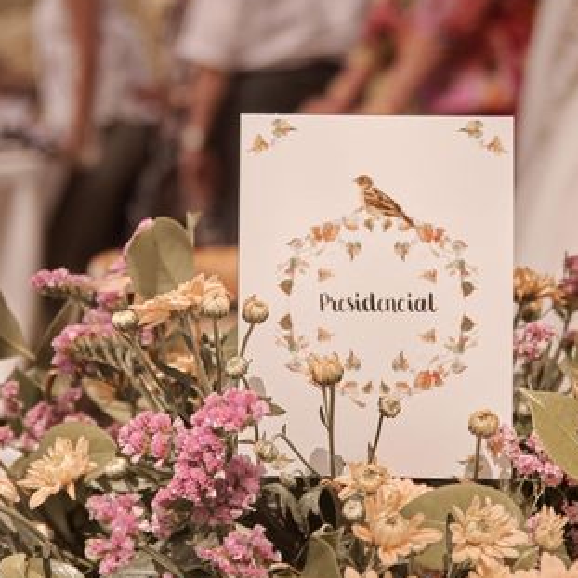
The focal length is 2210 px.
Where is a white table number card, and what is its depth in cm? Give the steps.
Pixel: (383, 275)
Edges: (354, 119), (417, 476)
Span in pixels = sqrt((417 - 354)^2 + (476 - 119)^2) = 363 px
Actual span: about 19.8 cm
Depth = focal length * actual span / span in pixels = 2210 * 19.8 / 363 = 120.5 cm
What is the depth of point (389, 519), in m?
1.050
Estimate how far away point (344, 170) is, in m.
1.207
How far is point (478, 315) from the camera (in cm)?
120.9
